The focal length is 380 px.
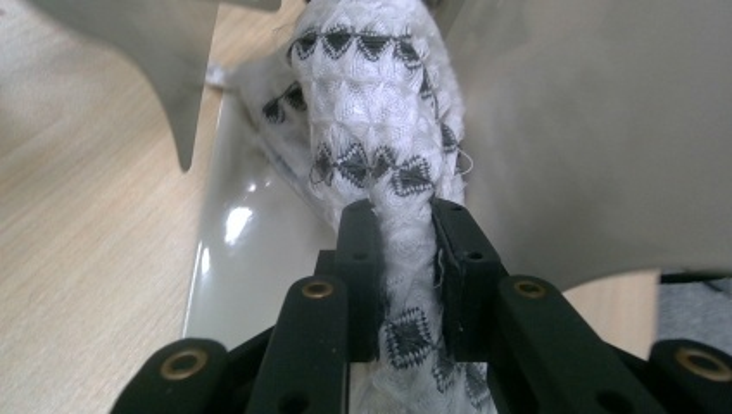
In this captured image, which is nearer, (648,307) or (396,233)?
(396,233)

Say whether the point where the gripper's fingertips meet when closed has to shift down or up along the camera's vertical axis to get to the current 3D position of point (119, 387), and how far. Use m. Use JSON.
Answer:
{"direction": "down", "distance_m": 0.041}

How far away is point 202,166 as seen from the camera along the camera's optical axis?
135 millimetres

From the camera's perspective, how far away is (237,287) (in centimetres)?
11.9

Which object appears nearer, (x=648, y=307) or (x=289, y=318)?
(x=289, y=318)

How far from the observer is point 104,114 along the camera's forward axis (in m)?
0.133

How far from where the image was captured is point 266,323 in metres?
0.117

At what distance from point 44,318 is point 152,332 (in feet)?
0.092

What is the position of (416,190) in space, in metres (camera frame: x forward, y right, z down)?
(0.095, 0.013, -0.004)

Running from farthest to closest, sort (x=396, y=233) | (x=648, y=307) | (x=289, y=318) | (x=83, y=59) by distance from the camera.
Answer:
(x=648, y=307)
(x=83, y=59)
(x=396, y=233)
(x=289, y=318)

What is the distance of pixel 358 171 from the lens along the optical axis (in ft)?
0.324

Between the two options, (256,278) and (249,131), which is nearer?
(256,278)

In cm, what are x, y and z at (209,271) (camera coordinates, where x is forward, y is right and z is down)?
(11.9, -5.0, 2.1)

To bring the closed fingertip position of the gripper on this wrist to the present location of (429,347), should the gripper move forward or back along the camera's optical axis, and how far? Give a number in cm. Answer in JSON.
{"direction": "back", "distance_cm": 3.3}

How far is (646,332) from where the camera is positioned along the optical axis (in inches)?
6.13

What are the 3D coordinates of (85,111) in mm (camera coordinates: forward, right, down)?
(132, -100, -34)

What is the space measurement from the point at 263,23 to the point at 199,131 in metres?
0.070

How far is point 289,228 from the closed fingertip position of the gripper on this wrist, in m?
0.042

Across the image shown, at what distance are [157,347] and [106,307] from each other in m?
0.019

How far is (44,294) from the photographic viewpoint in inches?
4.12

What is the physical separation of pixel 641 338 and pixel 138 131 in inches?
8.36

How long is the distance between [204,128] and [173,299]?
6.5 cm

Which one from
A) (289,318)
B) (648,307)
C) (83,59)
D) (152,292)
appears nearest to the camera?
(289,318)

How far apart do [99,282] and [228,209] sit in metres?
0.043

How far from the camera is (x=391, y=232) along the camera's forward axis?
91mm

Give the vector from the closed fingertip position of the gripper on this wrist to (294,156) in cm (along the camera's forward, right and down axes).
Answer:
(1.4, -3.4, -2.5)

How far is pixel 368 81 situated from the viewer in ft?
0.324
